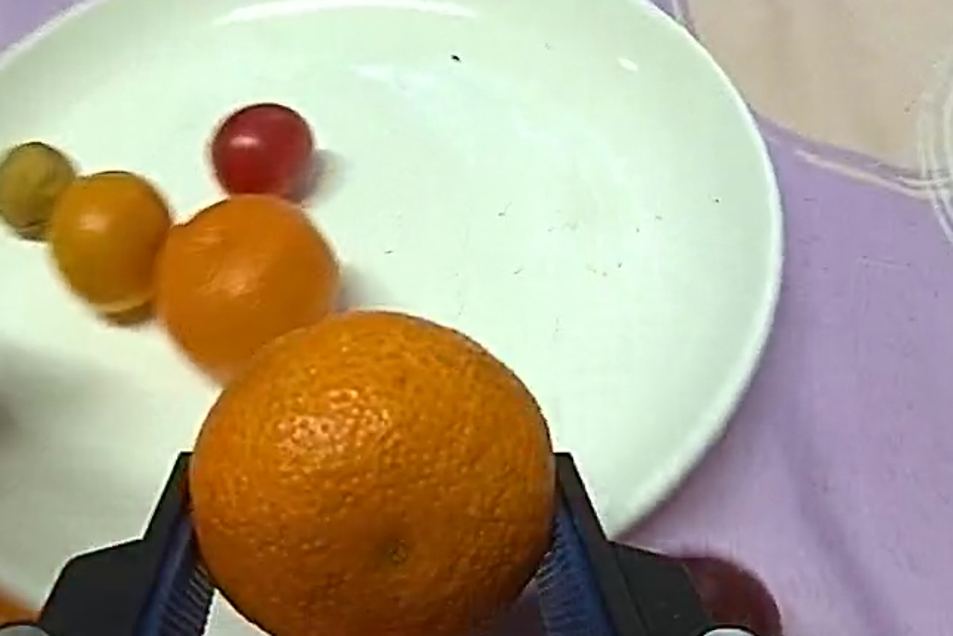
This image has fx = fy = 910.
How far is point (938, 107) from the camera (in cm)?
26.4
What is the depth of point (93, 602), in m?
0.083
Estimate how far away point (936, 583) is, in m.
0.175
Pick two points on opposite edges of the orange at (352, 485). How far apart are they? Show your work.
True size: about 4.1 cm
Opposite edges: (189, 485), (553, 485)
Size in pixels = 553 - 189 = 364 px
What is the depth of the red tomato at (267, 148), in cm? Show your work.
True size: about 2.9 cm
Opposite edges: (212, 146), (313, 151)
Size in pixels = sqrt((313 - 212)^2 + (151 - 146)^2) = 101 px
Depth = focal length * true size / size in pixels = 910 * 2.9 / 101 = 26.1 cm
